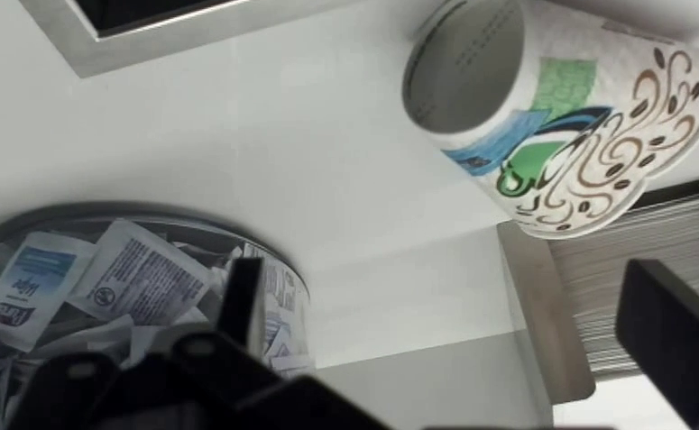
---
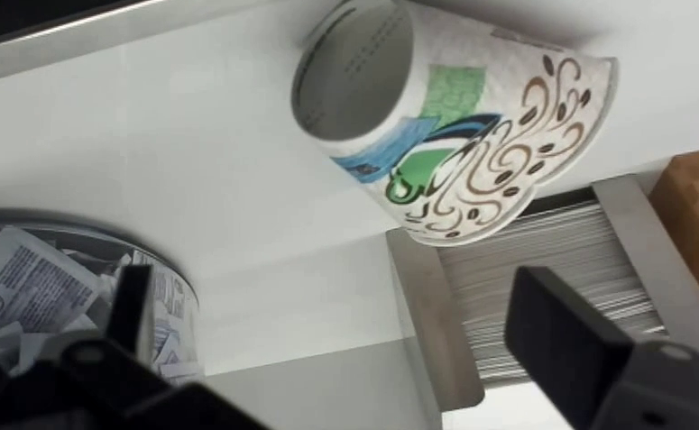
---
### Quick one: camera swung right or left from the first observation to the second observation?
Right

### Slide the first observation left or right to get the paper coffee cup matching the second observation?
Left

